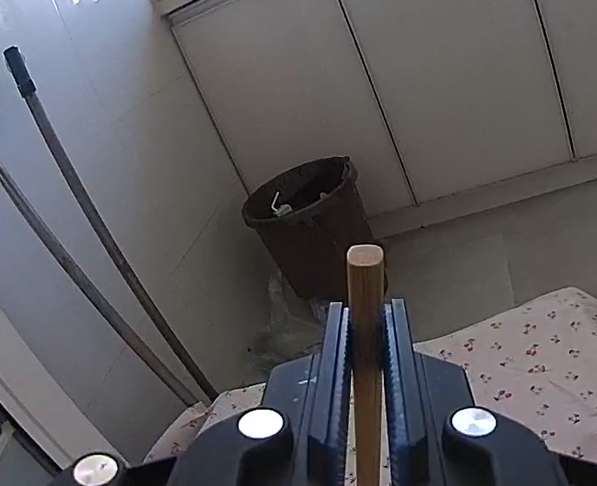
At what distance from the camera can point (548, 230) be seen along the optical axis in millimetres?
1109

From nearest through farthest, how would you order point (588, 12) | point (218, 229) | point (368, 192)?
1. point (588, 12)
2. point (218, 229)
3. point (368, 192)

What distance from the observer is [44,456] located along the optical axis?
51.4 cm

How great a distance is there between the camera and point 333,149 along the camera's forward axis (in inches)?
49.19

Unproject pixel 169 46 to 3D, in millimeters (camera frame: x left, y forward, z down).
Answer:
(310, 1161, -446)

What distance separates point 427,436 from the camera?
82 mm

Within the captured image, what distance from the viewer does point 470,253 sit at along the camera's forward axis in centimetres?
117.8

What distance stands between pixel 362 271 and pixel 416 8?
3.459 feet

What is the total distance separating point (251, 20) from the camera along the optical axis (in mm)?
1121

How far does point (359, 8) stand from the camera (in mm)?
1052

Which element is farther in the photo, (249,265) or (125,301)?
(249,265)

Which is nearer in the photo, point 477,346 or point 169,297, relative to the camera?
point 477,346

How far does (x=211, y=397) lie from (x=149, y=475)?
87.3 cm

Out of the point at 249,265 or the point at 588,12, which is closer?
the point at 588,12

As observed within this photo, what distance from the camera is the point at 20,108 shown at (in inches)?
28.58

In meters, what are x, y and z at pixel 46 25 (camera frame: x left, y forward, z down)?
(0.450, 0.799, -0.358)

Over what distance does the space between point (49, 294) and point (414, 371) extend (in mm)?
725

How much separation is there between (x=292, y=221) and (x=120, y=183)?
1.097 feet

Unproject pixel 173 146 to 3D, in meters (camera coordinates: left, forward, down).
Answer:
(0.271, 1.115, -0.202)

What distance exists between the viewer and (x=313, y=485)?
0.247 ft

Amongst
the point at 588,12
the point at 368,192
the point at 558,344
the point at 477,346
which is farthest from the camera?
the point at 368,192

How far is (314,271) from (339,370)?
100.2cm

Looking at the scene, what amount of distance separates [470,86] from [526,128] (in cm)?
16.5
